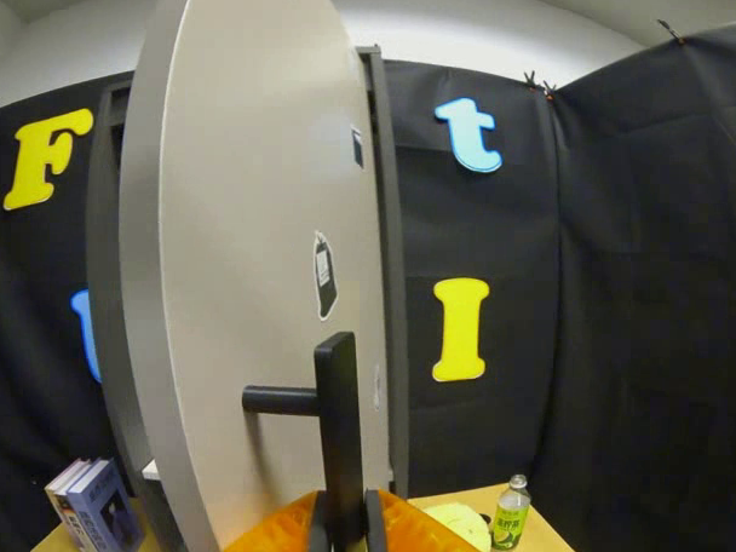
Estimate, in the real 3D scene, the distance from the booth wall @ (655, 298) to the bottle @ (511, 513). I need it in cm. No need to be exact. 62cm
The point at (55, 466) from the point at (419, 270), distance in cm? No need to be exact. 109cm
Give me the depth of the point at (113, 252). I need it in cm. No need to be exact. 44cm
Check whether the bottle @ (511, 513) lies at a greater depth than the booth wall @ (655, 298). No
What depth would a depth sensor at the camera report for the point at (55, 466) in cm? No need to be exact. 65cm
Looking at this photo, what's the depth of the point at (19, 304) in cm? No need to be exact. 69cm
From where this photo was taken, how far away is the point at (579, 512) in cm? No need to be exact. 82cm
